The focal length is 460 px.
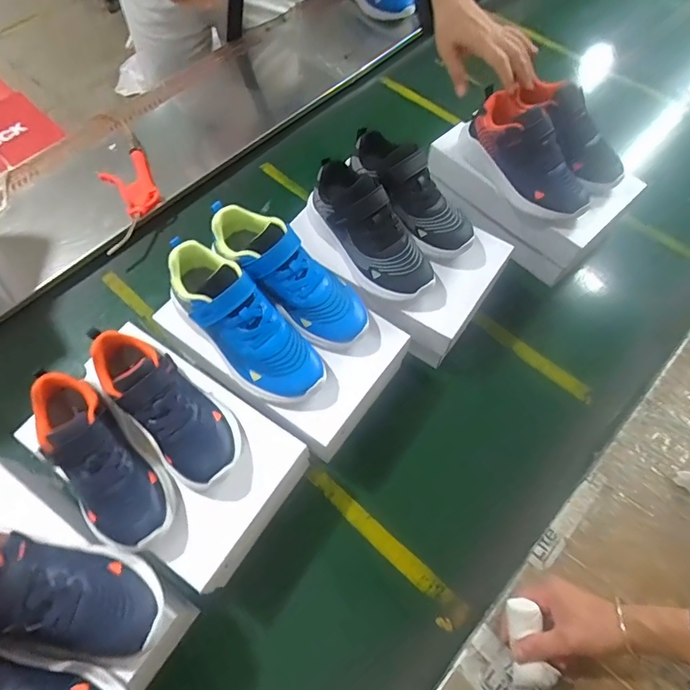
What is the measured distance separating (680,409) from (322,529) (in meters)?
0.541

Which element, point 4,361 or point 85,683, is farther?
point 4,361

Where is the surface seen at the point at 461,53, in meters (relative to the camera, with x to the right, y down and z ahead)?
(0.171, -0.426, 0.680)

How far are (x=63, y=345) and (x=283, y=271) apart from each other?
0.426 m

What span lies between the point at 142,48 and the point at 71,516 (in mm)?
1052

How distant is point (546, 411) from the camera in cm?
77.2

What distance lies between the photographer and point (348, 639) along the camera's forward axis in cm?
54.6

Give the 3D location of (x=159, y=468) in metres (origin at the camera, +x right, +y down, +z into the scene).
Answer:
(-0.203, 0.135, 0.508)

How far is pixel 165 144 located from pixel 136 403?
35.72 inches

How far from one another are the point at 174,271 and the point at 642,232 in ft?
2.801

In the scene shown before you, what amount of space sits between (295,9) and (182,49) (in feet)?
0.920

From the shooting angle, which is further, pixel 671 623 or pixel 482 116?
pixel 482 116

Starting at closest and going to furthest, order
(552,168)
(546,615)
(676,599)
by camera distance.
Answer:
(546,615)
(676,599)
(552,168)

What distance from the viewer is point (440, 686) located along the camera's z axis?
504mm

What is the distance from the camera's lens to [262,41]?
3.585ft

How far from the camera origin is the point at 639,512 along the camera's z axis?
1.977ft

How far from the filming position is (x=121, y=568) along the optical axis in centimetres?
45.1

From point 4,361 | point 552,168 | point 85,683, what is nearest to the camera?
point 85,683

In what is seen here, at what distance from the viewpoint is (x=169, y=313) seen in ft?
2.009

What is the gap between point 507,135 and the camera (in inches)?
26.94

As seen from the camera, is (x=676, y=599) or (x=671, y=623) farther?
(x=676, y=599)

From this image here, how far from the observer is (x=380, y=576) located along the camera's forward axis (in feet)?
1.894

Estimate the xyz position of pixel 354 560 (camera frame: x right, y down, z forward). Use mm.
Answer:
(12, 271, 585)
